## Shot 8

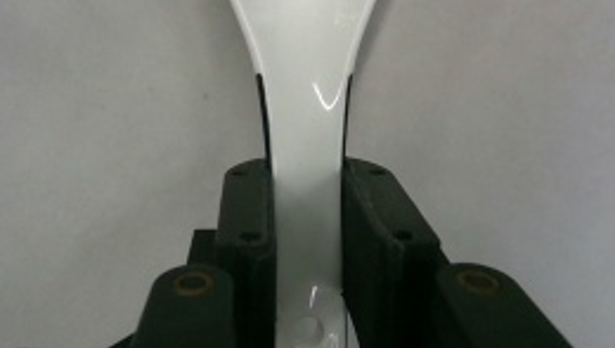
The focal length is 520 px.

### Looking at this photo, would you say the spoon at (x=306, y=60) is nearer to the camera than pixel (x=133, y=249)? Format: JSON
{"estimate": true}

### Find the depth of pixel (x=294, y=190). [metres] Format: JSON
{"estimate_m": 0.091}

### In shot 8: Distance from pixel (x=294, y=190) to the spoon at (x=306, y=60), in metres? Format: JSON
{"estimate_m": 0.023}

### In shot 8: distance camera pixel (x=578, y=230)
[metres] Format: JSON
{"estimate_m": 0.132}

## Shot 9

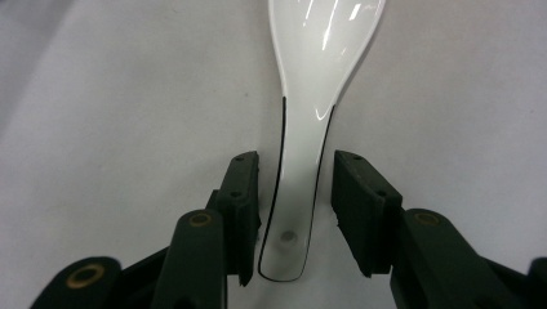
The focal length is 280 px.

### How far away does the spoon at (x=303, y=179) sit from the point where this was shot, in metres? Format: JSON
{"estimate_m": 0.110}

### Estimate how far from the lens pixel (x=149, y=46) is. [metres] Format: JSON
{"estimate_m": 0.111}

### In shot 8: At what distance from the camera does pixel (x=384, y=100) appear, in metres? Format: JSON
{"estimate_m": 0.126}

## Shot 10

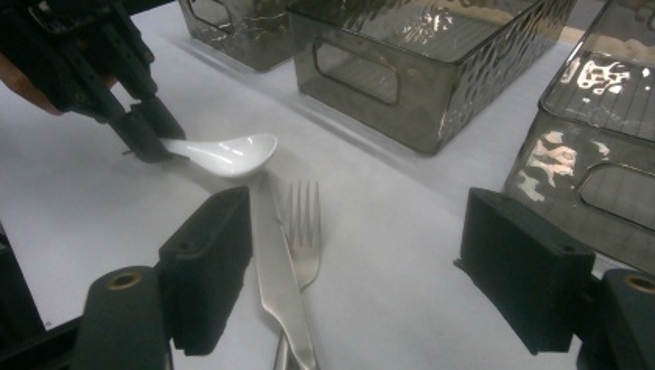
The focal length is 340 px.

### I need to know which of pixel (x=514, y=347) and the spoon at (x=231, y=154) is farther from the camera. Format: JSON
{"estimate": "spoon at (x=231, y=154)"}

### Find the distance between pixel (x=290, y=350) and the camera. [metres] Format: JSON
{"estimate_m": 0.162}

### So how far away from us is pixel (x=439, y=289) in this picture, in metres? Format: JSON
{"estimate_m": 0.185}

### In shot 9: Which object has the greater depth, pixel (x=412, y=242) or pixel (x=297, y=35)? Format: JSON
{"estimate": "pixel (x=297, y=35)"}

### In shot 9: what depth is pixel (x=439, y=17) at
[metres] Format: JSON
{"estimate_m": 0.116}

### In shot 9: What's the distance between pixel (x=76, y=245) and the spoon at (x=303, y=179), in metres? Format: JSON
{"estimate_m": 0.092}

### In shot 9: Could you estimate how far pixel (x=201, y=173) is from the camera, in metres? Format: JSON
{"estimate_m": 0.111}

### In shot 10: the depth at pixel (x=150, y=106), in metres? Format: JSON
{"estimate_m": 0.245}

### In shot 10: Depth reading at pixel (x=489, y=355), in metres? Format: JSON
{"estimate_m": 0.162}

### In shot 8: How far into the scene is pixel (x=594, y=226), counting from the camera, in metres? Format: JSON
{"estimate_m": 0.133}

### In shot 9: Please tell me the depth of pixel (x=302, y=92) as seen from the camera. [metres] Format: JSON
{"estimate_m": 0.111}

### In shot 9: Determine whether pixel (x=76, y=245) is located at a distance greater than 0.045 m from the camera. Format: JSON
{"estimate": true}

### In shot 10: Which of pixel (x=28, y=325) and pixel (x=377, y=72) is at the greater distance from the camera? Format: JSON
{"estimate": "pixel (x=377, y=72)"}

